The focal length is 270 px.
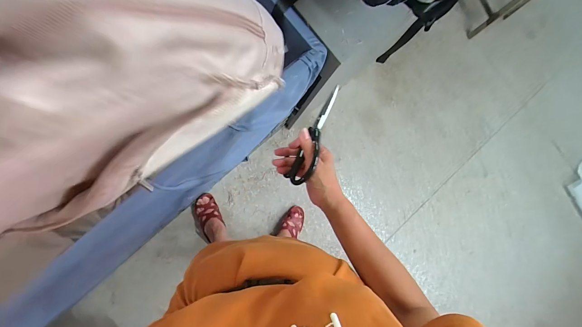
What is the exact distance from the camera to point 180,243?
1.191m

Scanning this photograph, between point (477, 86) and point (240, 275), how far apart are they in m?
1.592

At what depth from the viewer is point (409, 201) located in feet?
4.517

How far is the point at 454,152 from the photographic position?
141.5 cm

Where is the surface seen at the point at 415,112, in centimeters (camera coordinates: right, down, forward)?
(63.7, -26.3, 140.9)

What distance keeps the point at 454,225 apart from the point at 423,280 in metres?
0.322

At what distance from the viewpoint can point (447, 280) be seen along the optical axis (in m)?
1.358

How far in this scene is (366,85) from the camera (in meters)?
1.347

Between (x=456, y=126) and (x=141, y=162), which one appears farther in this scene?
(x=456, y=126)

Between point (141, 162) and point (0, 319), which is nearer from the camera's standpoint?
point (141, 162)

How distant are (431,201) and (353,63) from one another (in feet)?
2.586

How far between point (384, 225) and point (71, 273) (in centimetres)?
121.3

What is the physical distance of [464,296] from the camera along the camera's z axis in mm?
1346

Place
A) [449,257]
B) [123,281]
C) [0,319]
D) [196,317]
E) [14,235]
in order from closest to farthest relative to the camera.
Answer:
[196,317], [0,319], [14,235], [123,281], [449,257]

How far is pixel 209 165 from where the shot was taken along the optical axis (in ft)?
2.051

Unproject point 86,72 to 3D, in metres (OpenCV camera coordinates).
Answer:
(-0.087, -0.039, 0.117)

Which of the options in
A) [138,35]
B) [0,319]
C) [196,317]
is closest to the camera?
[138,35]

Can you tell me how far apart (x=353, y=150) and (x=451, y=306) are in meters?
0.900

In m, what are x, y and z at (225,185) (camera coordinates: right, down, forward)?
(-0.297, 0.099, 1.240)

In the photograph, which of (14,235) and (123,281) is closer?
(14,235)

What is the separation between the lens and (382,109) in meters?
1.391

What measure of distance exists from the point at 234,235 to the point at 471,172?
124.1 cm

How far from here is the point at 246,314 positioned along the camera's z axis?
10.01 inches
